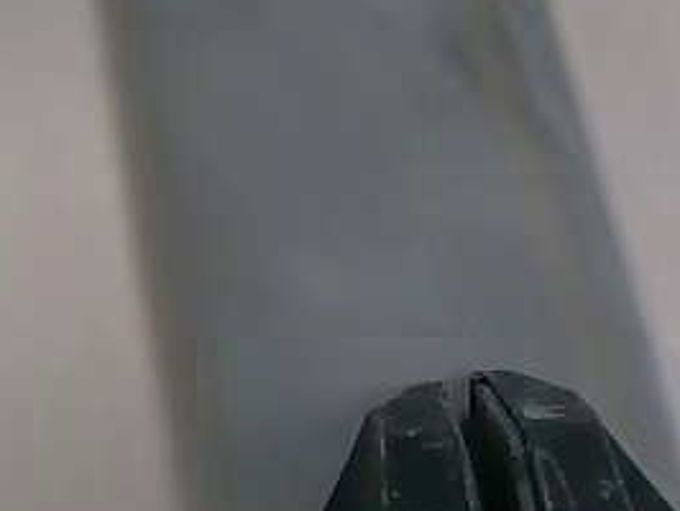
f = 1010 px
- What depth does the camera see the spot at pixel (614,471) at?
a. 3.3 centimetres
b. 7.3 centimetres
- b
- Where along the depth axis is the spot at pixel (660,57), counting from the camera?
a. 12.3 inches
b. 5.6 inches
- b
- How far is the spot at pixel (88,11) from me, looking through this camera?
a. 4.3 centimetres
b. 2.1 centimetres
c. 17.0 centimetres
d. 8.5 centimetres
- c
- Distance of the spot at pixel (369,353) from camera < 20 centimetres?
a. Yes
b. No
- a
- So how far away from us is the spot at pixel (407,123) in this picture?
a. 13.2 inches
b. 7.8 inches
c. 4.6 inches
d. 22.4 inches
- c
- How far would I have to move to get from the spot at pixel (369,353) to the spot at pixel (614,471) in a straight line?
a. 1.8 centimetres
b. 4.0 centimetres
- b
